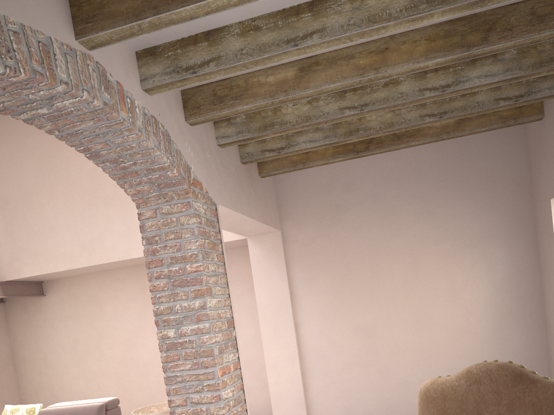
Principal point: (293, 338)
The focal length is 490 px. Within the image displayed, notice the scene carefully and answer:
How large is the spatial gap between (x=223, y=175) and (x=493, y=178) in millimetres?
2759

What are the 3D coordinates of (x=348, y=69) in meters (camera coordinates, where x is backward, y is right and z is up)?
(-2.88, 0.32, 1.58)

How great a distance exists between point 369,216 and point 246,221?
142 centimetres

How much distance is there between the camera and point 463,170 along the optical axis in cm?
488

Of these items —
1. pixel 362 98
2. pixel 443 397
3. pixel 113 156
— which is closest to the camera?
pixel 443 397

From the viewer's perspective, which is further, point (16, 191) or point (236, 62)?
point (16, 191)

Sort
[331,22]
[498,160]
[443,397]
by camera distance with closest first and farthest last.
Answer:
[443,397], [331,22], [498,160]

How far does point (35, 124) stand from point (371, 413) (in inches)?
161

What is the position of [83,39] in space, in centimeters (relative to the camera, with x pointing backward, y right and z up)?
(-210, -90, 128)

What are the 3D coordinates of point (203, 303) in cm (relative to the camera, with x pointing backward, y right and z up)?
(-316, -58, 23)

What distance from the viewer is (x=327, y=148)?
453cm

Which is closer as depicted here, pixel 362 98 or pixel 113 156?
pixel 113 156

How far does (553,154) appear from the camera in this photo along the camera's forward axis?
400 centimetres

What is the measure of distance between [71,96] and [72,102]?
0.08m

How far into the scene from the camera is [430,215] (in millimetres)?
4993

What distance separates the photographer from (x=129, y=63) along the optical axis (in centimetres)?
253

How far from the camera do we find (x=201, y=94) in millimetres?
3096

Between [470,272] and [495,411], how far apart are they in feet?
13.2

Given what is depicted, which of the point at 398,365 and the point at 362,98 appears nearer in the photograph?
the point at 362,98

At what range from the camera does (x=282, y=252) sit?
5.30 m

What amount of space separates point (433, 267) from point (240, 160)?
7.28 feet

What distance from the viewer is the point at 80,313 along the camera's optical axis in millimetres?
6806

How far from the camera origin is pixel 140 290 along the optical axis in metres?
6.56
